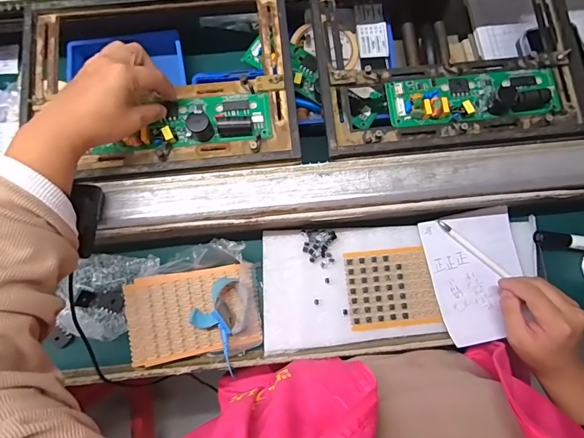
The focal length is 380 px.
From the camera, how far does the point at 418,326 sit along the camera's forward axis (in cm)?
42.2

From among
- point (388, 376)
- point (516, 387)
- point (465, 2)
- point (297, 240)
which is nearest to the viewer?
point (516, 387)

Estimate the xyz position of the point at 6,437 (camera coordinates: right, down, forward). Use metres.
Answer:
(-0.163, 0.125, 0.226)

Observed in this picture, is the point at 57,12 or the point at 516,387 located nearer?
the point at 516,387

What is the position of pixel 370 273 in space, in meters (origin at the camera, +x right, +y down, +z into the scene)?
(0.089, 0.062, 0.430)

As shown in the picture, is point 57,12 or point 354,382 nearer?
point 354,382

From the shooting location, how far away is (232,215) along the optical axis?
0.397m

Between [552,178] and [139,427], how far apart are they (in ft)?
3.475

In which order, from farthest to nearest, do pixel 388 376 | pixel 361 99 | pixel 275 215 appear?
1. pixel 361 99
2. pixel 275 215
3. pixel 388 376

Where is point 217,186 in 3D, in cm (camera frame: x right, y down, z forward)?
(-7.7, -3.4, 40.1)

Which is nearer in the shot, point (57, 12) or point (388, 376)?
point (388, 376)

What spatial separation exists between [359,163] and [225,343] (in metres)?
0.238

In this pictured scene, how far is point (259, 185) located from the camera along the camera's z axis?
39.8 cm

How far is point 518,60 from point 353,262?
0.306 m

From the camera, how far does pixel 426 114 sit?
1.362ft

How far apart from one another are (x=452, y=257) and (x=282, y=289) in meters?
0.200

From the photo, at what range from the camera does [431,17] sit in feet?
1.744

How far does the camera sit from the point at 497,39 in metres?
0.554

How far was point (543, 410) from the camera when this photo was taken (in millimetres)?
280

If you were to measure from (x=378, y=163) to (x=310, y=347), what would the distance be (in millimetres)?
214

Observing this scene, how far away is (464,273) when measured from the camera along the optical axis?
0.432 meters

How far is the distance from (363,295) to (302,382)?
141 mm

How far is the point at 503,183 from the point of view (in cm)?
39.9
